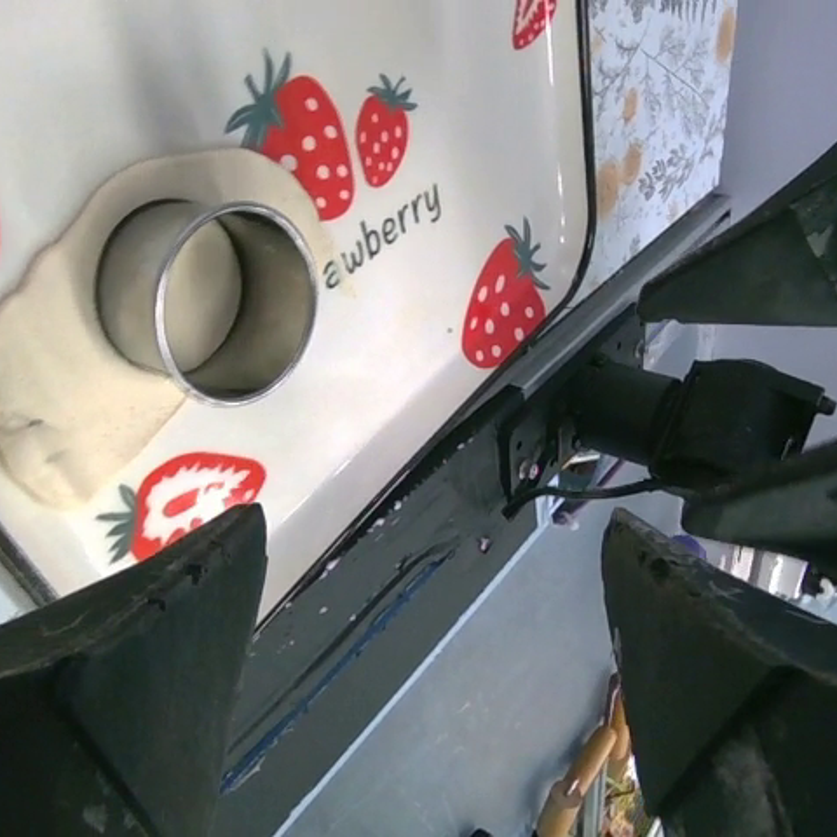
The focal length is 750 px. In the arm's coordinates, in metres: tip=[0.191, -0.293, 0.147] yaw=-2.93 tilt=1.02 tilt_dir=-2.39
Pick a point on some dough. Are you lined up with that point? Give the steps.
Dough: at (77, 408)
Where the gripper would land if it went straight down: (68, 384)
Gap right in the image ≈ 0.001 m
Gap up in the image ≈ -0.008 m
Image right, in the arm's axes = (cos(yaw), sin(yaw)) = (cos(-2.93), sin(-2.93)) = (-0.978, -0.210)
Image up, in the arm's axes = (-sin(yaw), cos(yaw)) = (0.210, -0.978)
Move = gap right × image right + gap up × image up = 0.001 × (-0.978, -0.210) + (-0.008) × (0.210, -0.978) = (-0.003, 0.008) m
New position = tip + move = (0.191, -0.293) + (-0.003, 0.008) = (0.188, -0.285) m
Length of the move = √((-0.003)² + 0.008²) = 0.009 m
Lined up (within 0.02 m)? 0.009 < 0.02, so yes
